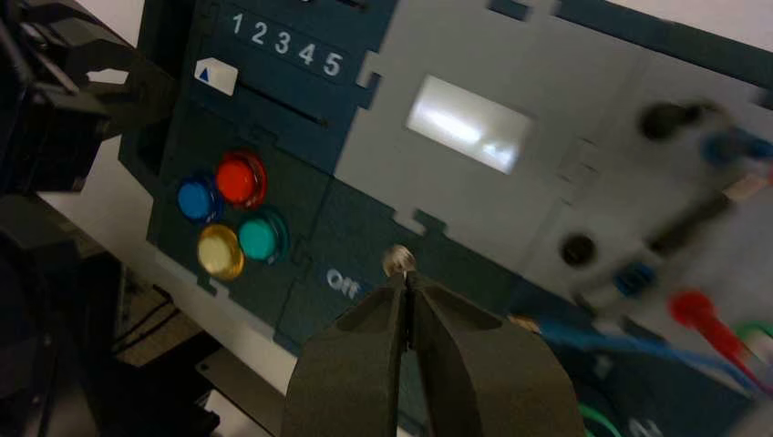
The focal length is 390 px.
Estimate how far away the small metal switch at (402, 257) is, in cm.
19.5
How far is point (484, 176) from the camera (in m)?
0.168
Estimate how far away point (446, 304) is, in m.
0.105
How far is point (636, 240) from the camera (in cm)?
15.1
